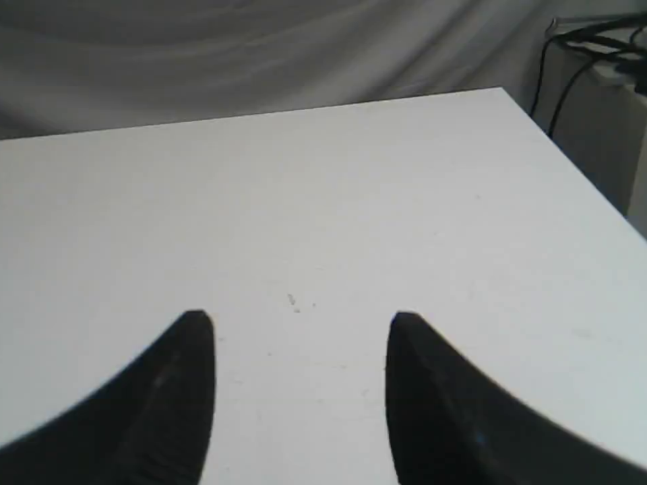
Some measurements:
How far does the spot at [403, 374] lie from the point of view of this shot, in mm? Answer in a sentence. The distance between the lens and the spot at [403, 374] is 105 millimetres.
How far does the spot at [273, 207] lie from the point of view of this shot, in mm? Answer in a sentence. The distance between the lens and the spot at [273, 207] is 513 millimetres.
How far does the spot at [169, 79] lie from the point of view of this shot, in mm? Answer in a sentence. The distance between the lens and the spot at [169, 79] is 1099 millimetres.
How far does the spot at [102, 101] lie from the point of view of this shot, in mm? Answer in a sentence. The distance between the lens and the spot at [102, 101] is 1099 millimetres.
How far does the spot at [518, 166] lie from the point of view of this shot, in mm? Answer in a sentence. The distance between the lens and the spot at [518, 166] is 542 millimetres.
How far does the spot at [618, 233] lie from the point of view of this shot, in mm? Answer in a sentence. The distance between the lens and the spot at [618, 233] is 456 millimetres.
